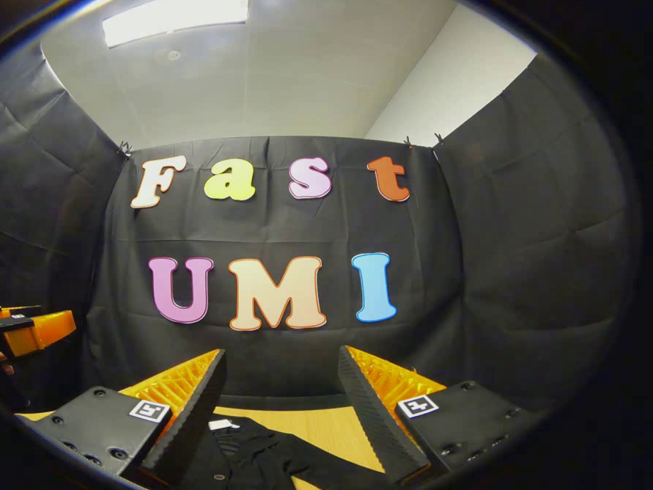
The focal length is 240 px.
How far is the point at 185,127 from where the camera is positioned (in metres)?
1.97

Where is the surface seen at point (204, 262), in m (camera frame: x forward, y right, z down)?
(0.837, -0.461, 0.073)

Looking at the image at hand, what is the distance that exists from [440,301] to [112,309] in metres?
1.40

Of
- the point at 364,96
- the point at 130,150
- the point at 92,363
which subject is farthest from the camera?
the point at 364,96

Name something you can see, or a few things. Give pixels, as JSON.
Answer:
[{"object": "sleeve", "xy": [336, 474]}]

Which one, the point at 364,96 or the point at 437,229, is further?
the point at 364,96

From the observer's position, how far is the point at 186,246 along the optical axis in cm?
84.7

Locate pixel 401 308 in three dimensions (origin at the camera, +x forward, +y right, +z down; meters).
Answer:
(0.892, 0.304, 0.271)

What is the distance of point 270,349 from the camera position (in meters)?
0.78

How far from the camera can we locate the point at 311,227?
957 mm

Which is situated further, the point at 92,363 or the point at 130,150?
the point at 130,150

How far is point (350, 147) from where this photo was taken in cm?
113.9

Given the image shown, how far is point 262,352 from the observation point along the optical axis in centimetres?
77.5

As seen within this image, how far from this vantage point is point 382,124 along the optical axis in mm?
2196

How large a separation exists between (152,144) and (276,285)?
2662mm

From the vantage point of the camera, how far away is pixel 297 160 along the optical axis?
1.06m

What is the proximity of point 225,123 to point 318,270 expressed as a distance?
2161mm

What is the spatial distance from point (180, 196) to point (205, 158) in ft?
0.85
